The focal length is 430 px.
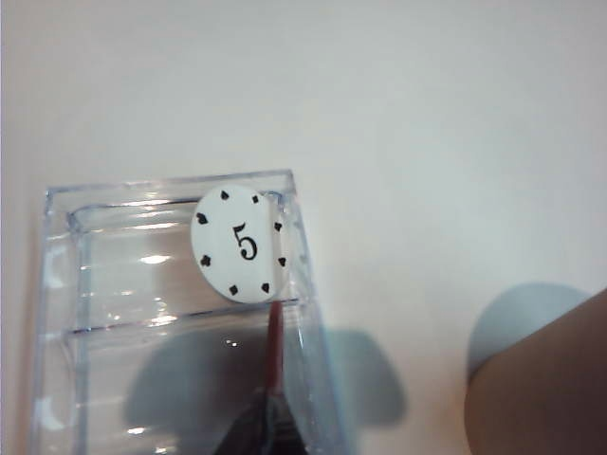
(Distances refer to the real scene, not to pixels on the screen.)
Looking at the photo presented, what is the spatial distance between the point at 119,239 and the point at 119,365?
43 mm

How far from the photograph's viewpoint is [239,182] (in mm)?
166

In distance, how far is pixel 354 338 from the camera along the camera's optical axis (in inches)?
5.75

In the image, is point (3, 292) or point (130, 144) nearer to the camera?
point (3, 292)

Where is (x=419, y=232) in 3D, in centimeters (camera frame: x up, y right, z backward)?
(-0.3, 4.3, -16.8)

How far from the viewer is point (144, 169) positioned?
163mm

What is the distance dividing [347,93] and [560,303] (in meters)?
0.12

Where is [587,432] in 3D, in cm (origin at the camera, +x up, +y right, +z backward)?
(-3.9, 5.3, -8.1)

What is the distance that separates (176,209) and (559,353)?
0.409ft

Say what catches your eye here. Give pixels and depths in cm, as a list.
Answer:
- tan paper cup [541, 380]: 10.0 cm
- chip [235, 245]: 14.2 cm

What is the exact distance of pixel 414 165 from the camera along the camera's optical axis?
18.2cm

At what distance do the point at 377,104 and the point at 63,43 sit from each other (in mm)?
137

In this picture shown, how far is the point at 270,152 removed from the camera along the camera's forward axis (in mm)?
175

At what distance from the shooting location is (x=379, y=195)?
17.3 centimetres

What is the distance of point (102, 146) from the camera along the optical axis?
0.16 m

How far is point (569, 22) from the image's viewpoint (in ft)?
0.79

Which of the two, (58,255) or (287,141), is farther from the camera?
(287,141)
